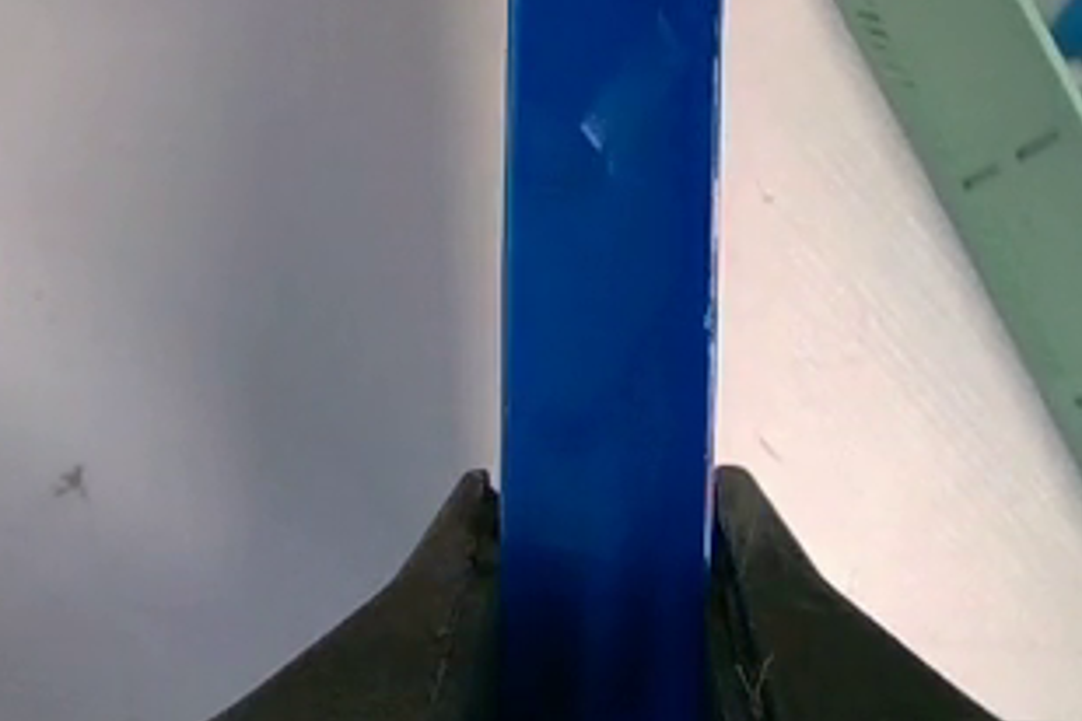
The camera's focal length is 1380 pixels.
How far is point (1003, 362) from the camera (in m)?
0.452
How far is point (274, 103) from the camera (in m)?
0.418
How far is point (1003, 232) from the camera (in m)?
0.432
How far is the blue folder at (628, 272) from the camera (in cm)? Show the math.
Physical size ~ 1.8 cm
Edge pixels: (502, 270), (715, 275)
Size in the image = sqrt((715 - 502)**2 + (275 - 270)**2) = 213 px
Depth = focal length * physical size / size in the image = 1380 * 1.8 / 213 = 11.7 cm
